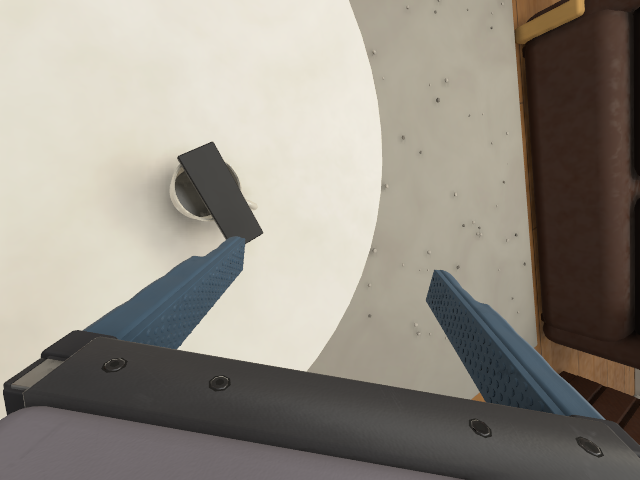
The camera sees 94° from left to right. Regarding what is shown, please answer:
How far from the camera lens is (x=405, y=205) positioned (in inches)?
51.61

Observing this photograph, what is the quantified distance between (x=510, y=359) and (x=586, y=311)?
7.268 feet

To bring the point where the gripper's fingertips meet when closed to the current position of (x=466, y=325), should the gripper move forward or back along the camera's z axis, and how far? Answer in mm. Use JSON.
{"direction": "back", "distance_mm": 59}

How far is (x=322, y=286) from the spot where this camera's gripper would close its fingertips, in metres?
0.414

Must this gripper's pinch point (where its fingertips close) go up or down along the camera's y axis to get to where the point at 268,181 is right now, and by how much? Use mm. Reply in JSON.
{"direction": "up", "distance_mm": 126}

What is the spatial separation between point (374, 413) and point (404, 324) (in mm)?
1388

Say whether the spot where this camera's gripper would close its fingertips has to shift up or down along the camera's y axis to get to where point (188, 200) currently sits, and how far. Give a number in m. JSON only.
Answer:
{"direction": "up", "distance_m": 0.083}

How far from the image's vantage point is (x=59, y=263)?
0.408 metres

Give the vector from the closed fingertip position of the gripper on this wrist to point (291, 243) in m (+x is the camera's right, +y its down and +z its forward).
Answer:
(-0.066, -0.014, 0.366)

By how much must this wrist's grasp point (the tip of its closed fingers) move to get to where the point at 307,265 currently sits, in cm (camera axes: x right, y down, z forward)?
(-3.6, 3.0, 38.6)

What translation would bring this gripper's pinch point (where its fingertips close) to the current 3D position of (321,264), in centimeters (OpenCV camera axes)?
(-0.8, 2.9, 40.2)

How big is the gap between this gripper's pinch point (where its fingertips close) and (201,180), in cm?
26.3

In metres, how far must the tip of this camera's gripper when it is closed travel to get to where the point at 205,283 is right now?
0.091

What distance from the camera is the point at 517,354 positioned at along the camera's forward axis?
0.380ft

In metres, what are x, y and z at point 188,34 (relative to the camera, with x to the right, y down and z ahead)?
(-0.204, -0.318, 0.464)

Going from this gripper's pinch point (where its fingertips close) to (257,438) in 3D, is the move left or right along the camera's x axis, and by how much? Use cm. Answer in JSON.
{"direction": "left", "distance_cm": 2.3}

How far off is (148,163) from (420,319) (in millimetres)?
1298

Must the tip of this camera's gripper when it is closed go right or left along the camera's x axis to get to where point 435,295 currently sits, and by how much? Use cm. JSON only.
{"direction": "right", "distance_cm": 6.2}

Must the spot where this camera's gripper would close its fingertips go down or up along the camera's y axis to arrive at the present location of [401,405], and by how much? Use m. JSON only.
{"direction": "down", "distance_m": 0.018}

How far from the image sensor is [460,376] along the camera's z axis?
5.203 feet
